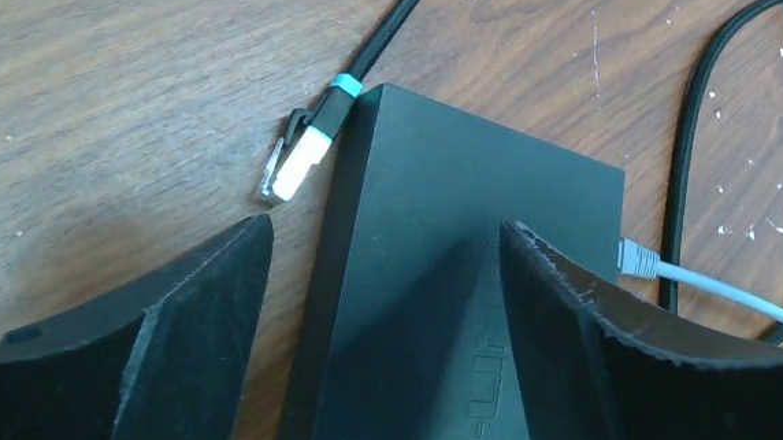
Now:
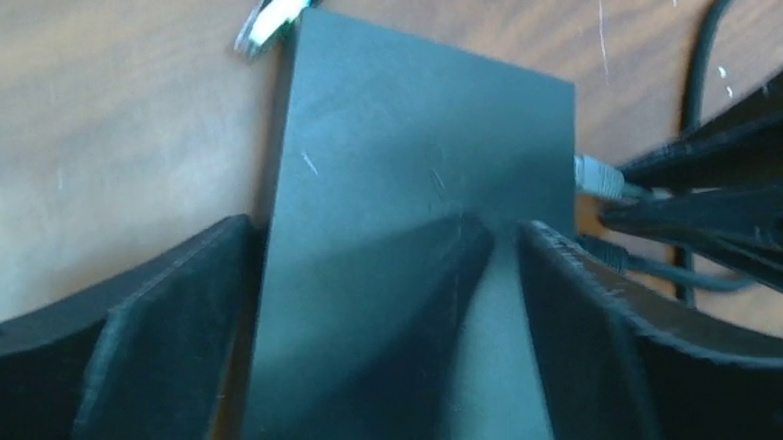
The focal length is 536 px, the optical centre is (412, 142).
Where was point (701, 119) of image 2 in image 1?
[693, 148]
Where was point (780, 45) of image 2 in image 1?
[769, 66]
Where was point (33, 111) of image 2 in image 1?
out of view
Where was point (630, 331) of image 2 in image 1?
on the gripper
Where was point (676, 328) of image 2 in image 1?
on the gripper
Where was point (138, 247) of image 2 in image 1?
hidden
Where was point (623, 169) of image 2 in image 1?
moved
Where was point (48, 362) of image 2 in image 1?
on the gripper
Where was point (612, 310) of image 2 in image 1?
on the gripper
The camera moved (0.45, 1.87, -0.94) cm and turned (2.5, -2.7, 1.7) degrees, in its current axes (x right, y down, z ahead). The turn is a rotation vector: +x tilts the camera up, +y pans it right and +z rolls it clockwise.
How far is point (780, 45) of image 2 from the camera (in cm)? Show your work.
In image 1: (769, 66)
Lens distortion: small
Without the rotation = (769, 66) rotated by (-2.5, 2.7, -1.7) degrees = (802, 76)
Shift in y = 76 - 45 = 31 px
Pixels from centre = 76 - 142 = -66 px
Depth = (focal length × move down - pixels from centre × move ahead) / shift = (536 × 1.87 - (-66) × (-0.94)) / 31 = (1002.32 - 62.04) / 31 = 940.28 / 31 = 30.3 cm
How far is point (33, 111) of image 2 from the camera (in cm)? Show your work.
In image 1: out of view, so can't triangulate
Estimated depth ≈ 13.8 cm
